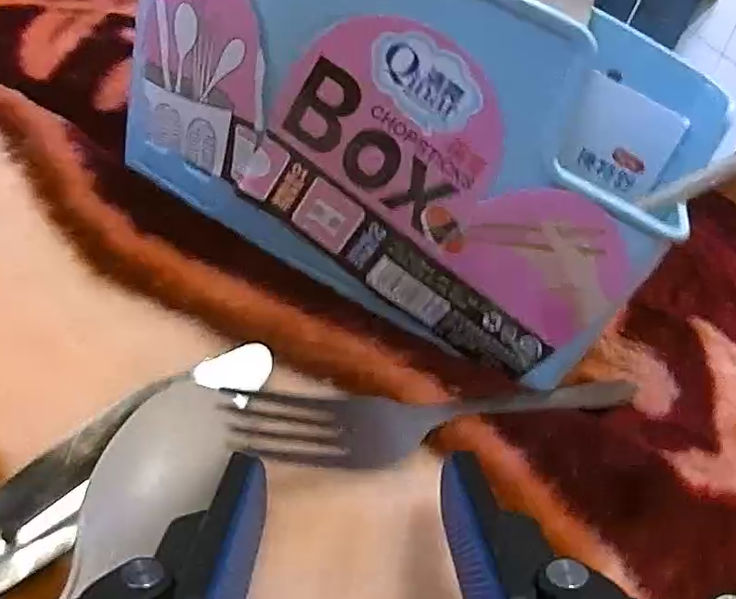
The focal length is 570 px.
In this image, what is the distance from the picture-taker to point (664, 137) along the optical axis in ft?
0.553

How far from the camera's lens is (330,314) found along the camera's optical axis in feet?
0.574

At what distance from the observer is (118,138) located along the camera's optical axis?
0.222 metres

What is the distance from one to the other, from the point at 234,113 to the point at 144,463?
10.5 cm

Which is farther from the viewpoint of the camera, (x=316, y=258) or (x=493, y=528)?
(x=316, y=258)

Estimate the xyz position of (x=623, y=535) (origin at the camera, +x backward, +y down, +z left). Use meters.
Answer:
(-0.145, 0.068, -0.076)

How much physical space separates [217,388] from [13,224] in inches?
3.62

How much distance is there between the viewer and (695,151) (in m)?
0.156

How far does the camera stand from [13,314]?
0.136 metres

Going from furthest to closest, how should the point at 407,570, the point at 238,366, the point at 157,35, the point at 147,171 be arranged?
the point at 147,171, the point at 157,35, the point at 238,366, the point at 407,570

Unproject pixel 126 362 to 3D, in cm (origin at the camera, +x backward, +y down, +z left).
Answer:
(-13.8, 1.6, 6.3)

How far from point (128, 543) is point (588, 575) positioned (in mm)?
89

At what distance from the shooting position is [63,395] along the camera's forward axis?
0.413 ft

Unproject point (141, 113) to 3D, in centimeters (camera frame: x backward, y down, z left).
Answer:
(-18.6, -6.8, 8.1)

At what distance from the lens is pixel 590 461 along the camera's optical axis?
6.37 inches

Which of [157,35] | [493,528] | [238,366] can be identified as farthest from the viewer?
[157,35]

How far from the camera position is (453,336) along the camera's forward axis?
0.179 m

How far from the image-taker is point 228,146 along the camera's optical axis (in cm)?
17.2

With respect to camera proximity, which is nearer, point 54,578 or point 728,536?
point 54,578

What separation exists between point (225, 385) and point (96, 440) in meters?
0.036

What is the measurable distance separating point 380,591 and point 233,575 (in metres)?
0.045

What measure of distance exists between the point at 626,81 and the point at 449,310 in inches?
3.89

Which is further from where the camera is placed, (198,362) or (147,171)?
(147,171)
